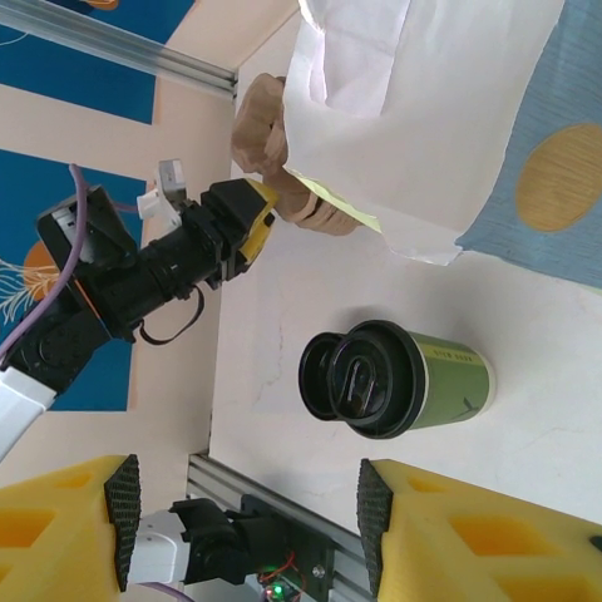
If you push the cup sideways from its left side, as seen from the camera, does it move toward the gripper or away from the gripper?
away from the gripper

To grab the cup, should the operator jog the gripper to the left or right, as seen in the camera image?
right

